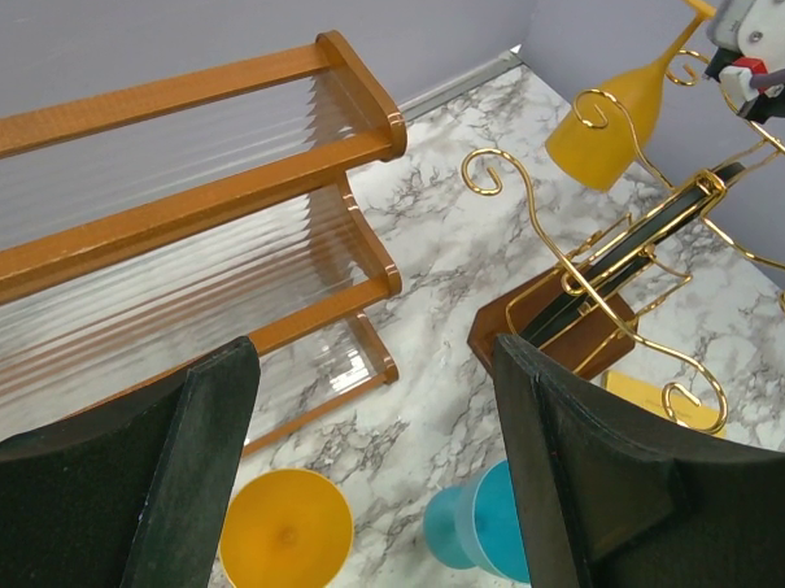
The lateral move that lines the hand up with the yellow cup at <288, 523> is 7.9 cm to the left.
The forward offset of the yellow cup at <288, 523> from the gripper's fingertips along the tool axis is 2.9 cm.
